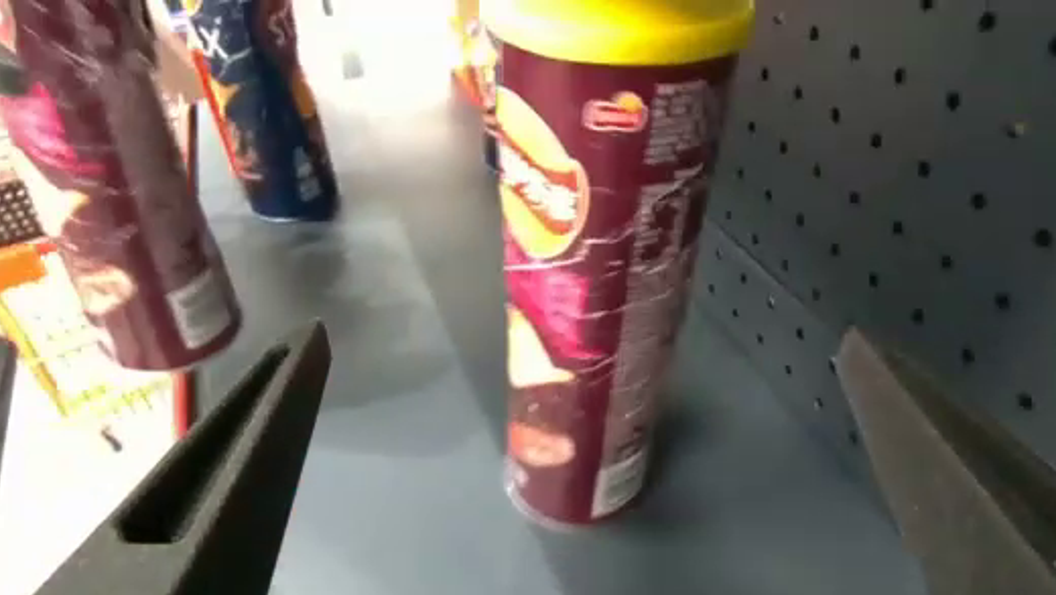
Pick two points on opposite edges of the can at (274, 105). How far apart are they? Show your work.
Real size ≈ 6.2 cm
Edges: (216, 120), (312, 96)
Size in the image = √((312 - 216)² + (120 - 96)²) = 99 px
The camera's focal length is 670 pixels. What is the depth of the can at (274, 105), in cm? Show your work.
Depth = focal length · real size / size in the image = 670 · 6.2 / 99 = 42.0 cm
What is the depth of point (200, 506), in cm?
8.6
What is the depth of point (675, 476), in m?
0.327
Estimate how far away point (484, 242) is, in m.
0.471
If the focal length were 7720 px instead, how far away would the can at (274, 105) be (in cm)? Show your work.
Depth = focal length · real size / size in the image = 7720 · 6.2 / 99 = 483.5 cm
